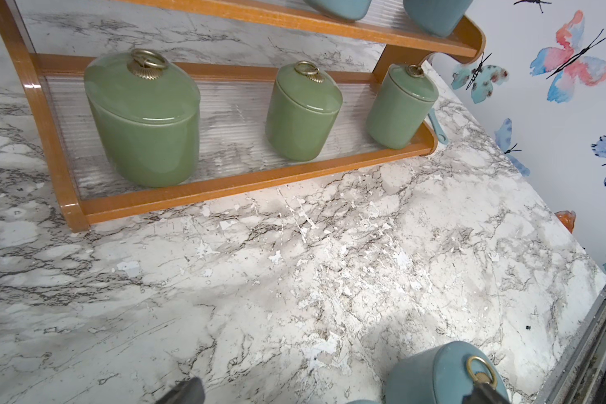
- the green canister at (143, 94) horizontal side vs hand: left
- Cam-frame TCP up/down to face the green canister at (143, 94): up
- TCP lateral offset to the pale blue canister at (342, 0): right 0.9 cm
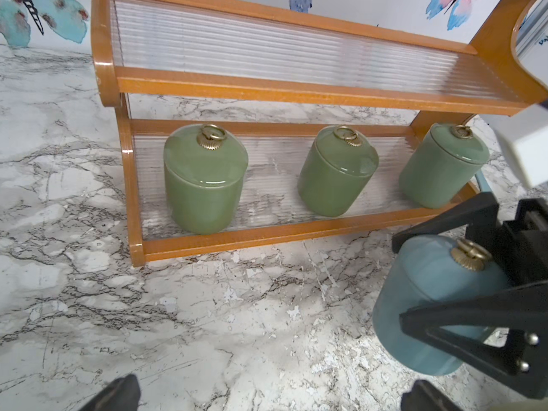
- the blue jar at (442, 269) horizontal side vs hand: right
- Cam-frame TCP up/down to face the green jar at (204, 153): up
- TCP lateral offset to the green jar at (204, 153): left 5.5 cm
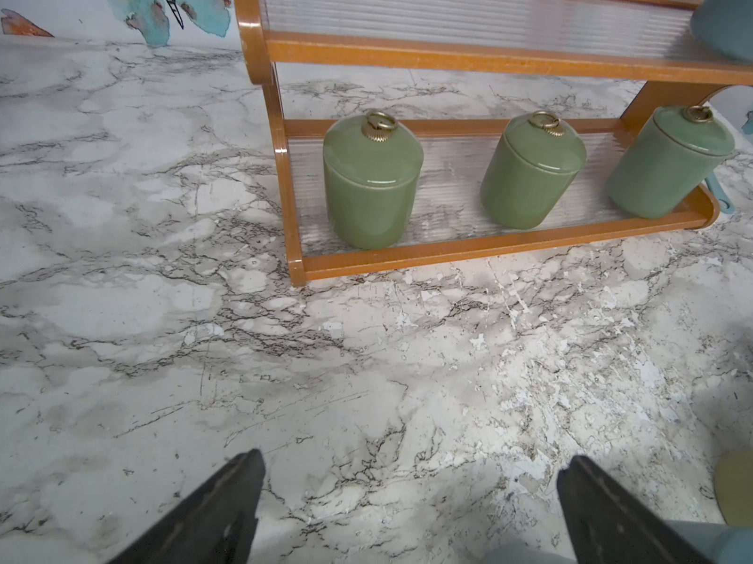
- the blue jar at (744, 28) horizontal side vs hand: right
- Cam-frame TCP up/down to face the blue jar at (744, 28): up
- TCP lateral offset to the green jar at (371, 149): left 2.6 cm
